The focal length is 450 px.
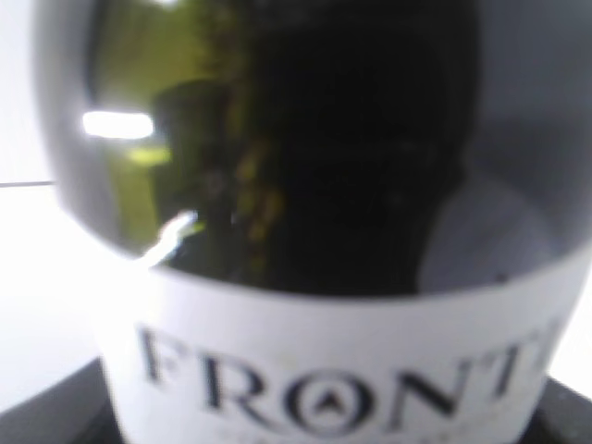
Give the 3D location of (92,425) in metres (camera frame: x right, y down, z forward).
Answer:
(-0.029, 0.031, 0.065)

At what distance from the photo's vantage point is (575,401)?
7.3 cm

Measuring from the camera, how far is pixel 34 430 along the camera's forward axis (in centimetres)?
6.2

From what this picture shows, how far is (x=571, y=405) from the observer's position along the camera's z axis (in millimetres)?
71

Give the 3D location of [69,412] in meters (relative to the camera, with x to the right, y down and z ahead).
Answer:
(-0.034, 0.030, 0.068)

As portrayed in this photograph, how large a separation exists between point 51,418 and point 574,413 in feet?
0.252

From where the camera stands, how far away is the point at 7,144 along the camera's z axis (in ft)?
1.053

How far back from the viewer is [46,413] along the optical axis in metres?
0.068

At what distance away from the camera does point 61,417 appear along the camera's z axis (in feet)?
0.217

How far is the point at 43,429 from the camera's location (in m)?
0.062

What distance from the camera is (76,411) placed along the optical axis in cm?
6.8

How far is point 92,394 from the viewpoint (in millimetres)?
73

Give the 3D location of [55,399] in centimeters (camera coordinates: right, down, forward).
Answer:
(-3.8, 3.0, 7.3)
